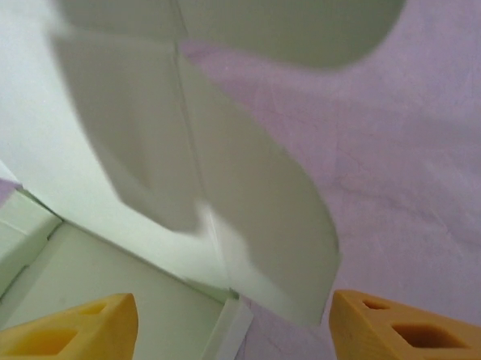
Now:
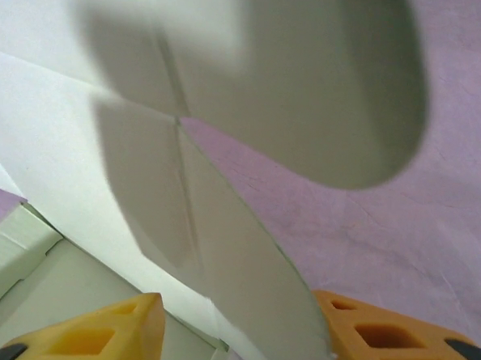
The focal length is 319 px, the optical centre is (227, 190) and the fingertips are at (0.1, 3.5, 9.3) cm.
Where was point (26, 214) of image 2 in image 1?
[22, 200]
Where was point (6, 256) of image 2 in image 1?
[8, 243]
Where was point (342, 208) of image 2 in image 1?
[333, 161]
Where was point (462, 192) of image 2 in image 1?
[447, 133]
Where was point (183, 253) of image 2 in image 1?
[189, 191]
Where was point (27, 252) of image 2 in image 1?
[29, 238]
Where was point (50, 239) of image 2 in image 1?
[50, 224]
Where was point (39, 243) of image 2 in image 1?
[39, 228]
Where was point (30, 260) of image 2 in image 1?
[32, 245]
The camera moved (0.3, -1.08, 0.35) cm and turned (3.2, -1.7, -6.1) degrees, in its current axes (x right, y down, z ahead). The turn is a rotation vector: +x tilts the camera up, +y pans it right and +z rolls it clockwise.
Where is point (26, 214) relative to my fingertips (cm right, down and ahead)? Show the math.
Same point in image 1: (22, 200)
Lens distortion: small, but the parallax is too slight for a reliable depth
Estimated depth ≈ 18.6 cm
Right of the camera ≈ -11.9 cm
Down from the camera ≈ 1.4 cm
Offset = (right, down, depth) - fingertips = (-11.9, 1.4, 18.6) - (0.1, 3.5, 9.3) = (-12.0, -2.1, 9.3) cm
Would closing now pinch that exact spot? no
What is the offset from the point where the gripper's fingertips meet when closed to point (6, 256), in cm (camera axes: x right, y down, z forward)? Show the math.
Same point in image 1: (8, 243)
Lens distortion: small
Without the rotation = (8, 243) rotated by (-3.2, 1.7, 6.1) degrees = (15, 237)
Disparity in y = 237 - 256 = -19 px
Pixels from centre = 237 - 190 = 47 px
Depth = (focal length · move down - pixels from centre · move ahead) / disparity = (319 · (-1.08) - 47 · 0.35) / (-19) = (-344.52 - 16.45) / (-19) = -360.97 / (-19) = 19.0 cm
Right of the camera ≈ -13.4 cm
Down from the camera ≈ 4.0 cm
Offset = (right, down, depth) - fingertips = (-13.4, 4.0, 19.0) - (0.1, 3.5, 9.3) = (-13.5, 0.5, 9.7) cm
Would closing now pinch that exact spot? no
